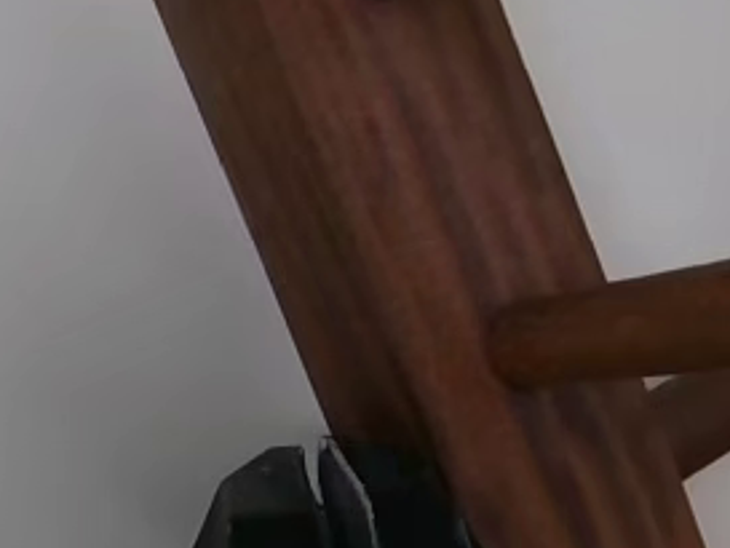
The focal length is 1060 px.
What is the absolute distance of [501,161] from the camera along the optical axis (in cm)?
10.4

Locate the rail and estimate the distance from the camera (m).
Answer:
(407, 236), 0.098 m

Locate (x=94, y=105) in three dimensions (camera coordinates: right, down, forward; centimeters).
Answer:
(-2.7, -1.7, 10.6)

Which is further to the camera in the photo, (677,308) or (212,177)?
(212,177)

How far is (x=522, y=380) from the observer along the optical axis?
98mm

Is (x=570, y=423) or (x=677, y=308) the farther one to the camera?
(x=570, y=423)

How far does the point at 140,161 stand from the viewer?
0.353ft

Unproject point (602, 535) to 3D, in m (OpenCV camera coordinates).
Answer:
(0.023, 0.026, 0.105)

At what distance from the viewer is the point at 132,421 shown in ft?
0.336

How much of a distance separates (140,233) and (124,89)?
0.015 m

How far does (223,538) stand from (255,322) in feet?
0.126

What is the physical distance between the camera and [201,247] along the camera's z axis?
0.109 meters

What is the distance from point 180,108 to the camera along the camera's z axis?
4.35 inches

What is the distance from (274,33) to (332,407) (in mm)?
38

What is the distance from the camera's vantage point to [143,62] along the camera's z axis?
11.0 centimetres

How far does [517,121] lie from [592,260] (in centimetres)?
1.5

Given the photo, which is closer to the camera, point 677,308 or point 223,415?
point 677,308

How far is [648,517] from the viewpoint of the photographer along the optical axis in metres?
0.109
